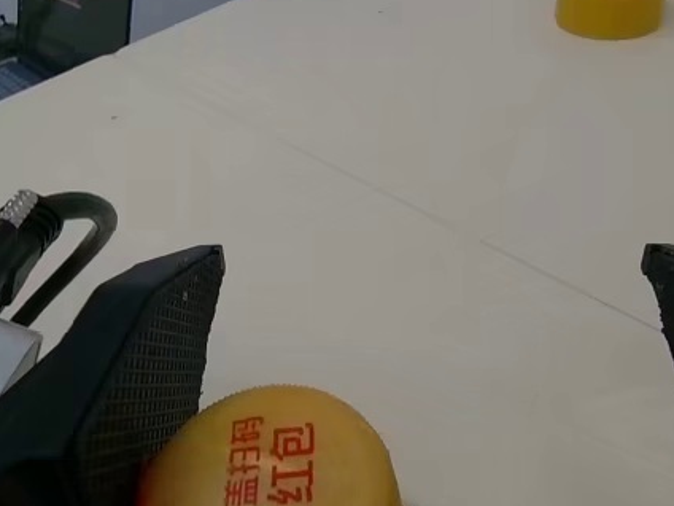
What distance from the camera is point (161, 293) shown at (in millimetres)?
80

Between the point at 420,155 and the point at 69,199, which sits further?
the point at 420,155

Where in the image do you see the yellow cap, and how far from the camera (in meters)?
(267, 492), 0.071 meters

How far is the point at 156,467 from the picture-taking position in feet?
0.238

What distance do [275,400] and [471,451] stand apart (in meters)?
0.199

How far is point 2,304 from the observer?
121 millimetres

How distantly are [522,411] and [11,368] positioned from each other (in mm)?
217

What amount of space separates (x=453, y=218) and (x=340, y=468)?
296 mm

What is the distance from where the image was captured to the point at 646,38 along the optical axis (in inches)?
18.40

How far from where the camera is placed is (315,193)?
38.7 centimetres

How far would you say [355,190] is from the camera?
1.259ft

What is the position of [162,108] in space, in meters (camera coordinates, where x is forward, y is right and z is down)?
(0.489, -0.135, -0.112)

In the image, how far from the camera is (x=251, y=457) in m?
0.071

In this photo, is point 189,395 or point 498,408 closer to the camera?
point 189,395

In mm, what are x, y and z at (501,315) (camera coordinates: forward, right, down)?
(299, 79, 30)

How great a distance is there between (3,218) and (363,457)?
9.5 centimetres

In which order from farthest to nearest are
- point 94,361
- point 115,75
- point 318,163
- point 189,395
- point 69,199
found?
point 115,75, point 318,163, point 69,199, point 189,395, point 94,361

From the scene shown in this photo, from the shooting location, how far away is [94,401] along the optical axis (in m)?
0.063
